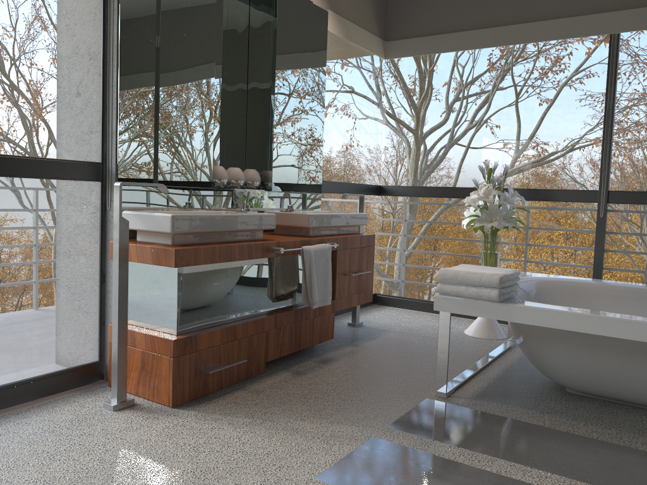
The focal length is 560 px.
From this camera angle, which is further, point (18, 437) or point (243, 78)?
point (243, 78)

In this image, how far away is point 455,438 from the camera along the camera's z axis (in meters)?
2.27

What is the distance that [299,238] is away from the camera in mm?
3317

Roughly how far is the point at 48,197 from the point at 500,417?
21.9m

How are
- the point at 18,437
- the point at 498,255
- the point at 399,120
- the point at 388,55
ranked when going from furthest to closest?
the point at 399,120 > the point at 388,55 > the point at 498,255 > the point at 18,437

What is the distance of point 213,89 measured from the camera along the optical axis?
10.4 ft

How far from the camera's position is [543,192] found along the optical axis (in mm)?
4268

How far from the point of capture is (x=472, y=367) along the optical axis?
3187 millimetres

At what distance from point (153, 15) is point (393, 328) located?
8.68ft

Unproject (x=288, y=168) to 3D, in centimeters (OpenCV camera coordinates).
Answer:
(-24, -47, 380)

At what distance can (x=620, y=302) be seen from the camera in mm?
3302

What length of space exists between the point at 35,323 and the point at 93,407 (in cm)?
479

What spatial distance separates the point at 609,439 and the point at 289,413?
1.34m

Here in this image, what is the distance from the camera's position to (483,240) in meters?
4.02

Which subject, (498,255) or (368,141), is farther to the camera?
(368,141)

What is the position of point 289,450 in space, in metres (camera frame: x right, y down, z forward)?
(-0.13, 0.80, 2.11)

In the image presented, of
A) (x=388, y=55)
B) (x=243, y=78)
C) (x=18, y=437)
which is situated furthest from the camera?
(x=388, y=55)

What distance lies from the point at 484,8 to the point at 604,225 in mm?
1923

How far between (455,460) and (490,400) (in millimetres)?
719

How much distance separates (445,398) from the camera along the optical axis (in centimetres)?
273

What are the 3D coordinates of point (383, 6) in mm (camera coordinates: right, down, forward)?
(520, -1987, 4832)

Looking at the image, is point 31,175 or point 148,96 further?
point 148,96

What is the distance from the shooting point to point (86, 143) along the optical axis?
252 inches
